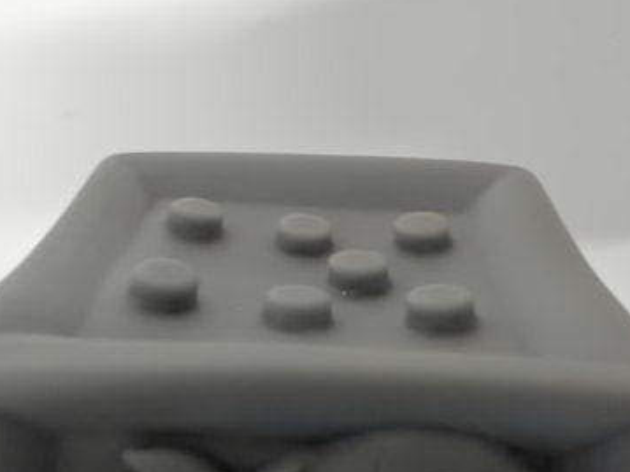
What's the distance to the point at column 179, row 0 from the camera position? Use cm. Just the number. 18.5
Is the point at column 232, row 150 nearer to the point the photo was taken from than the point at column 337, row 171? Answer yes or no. No
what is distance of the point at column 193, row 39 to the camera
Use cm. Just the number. 18.8
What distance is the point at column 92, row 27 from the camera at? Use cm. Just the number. 18.7
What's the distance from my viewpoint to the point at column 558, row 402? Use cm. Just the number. 6.9
